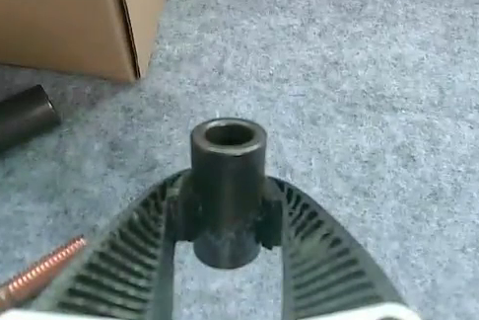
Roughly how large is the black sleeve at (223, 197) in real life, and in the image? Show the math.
Physical span ≈ 3.8 cm
Opposite edges: (219, 119), (227, 269)
Span in the image = √((227 − 219)² + (269 − 119)²) = 150 px
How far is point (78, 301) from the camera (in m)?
0.080
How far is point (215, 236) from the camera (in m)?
0.112
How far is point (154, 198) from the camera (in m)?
0.108
